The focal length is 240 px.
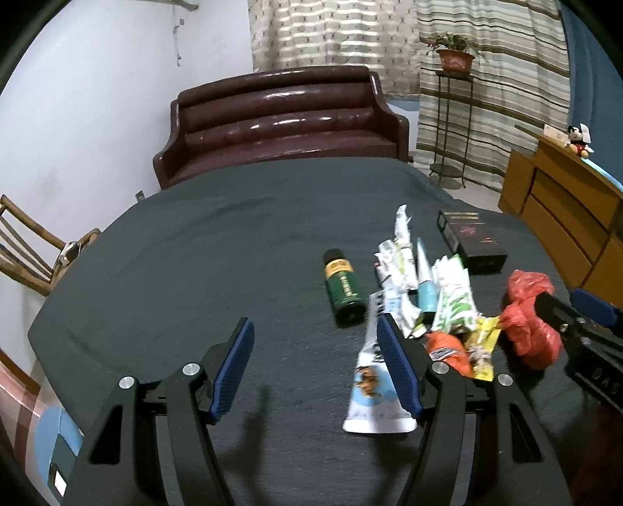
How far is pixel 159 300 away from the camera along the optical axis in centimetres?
20.4

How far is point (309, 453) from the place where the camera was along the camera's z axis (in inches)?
4.22

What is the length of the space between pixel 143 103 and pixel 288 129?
125.4cm

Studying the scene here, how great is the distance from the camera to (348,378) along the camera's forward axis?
5.69 inches

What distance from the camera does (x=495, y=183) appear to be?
152.6cm

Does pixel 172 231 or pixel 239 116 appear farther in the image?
pixel 239 116

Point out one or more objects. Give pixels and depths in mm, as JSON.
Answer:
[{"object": "flattened white tube", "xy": [373, 392], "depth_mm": 125}, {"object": "green spray can", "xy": [342, 287], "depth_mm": 177}]

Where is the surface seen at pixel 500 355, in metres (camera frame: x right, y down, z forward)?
(0.146, 0.074, 0.135)

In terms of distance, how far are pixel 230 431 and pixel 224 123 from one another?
2122 mm

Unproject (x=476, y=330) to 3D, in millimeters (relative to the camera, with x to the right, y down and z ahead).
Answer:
(117, 50, 140)

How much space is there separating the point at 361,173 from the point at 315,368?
0.386 meters

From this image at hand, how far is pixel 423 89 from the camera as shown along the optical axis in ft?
4.984

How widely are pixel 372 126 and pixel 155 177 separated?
184.8 cm

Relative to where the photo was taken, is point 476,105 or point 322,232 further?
point 476,105

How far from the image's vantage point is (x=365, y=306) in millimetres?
170

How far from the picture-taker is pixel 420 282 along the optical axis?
0.185 m

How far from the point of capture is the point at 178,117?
1.485 m

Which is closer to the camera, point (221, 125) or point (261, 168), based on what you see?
point (261, 168)
